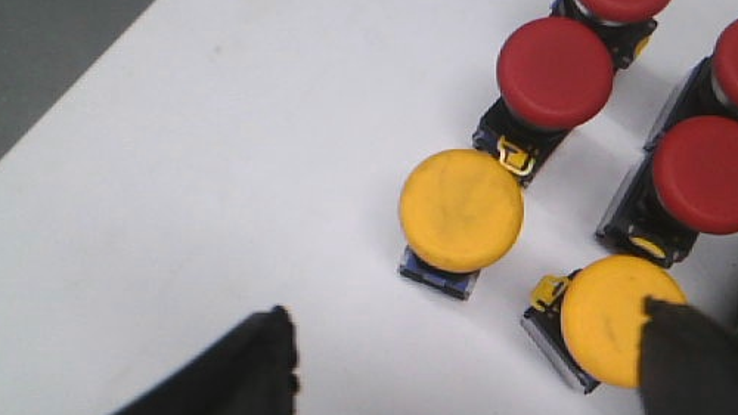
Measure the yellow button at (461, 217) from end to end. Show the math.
Actual span: about 3.8 cm
Opposite edges: (461, 149), (461, 272)
Span in pixels = 272 - 149 = 123 px
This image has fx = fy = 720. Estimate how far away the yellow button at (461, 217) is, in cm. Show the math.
Depth = focal length * actual span / span in pixels = 720 * 3.8 / 123 = 22.2 cm
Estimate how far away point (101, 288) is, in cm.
27.7
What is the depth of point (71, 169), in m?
0.287
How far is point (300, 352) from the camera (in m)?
0.276
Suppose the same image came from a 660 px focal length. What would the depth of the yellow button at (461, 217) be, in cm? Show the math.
Depth = focal length * actual span / span in pixels = 660 * 3.8 / 123 = 20.4 cm
